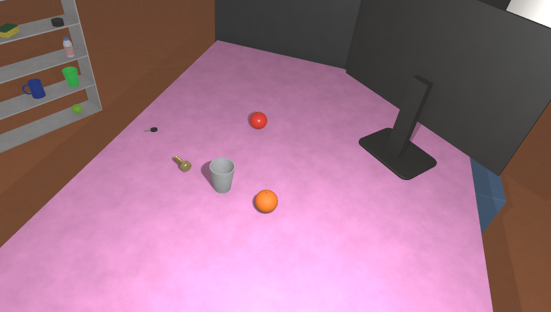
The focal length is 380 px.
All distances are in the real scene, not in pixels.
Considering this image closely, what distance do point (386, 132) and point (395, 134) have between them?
0.130 metres

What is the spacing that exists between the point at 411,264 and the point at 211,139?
691mm

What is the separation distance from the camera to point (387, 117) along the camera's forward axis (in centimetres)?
140.0

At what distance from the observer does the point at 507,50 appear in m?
0.861

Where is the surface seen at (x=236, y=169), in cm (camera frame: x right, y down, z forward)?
(-11.7, 4.0, 111.6)

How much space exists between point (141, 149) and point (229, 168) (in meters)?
0.304

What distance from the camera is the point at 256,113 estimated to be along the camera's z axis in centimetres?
124.6

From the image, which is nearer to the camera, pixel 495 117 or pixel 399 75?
pixel 495 117

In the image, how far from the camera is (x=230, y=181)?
1.020 m

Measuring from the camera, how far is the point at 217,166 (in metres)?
1.035

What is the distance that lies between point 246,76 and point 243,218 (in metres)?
0.734

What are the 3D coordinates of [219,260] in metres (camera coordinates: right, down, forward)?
(-0.132, 0.245, 0.881)

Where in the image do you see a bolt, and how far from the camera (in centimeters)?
(182, 164), 107.1 centimeters

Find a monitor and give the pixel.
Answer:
(451, 78)

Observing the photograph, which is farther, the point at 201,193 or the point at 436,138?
the point at 436,138

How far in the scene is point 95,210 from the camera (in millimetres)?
954

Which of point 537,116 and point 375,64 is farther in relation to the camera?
point 375,64

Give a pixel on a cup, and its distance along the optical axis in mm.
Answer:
[222, 180], 995 mm

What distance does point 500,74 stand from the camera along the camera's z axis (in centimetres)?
89.0

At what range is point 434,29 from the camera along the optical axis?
3.257 feet
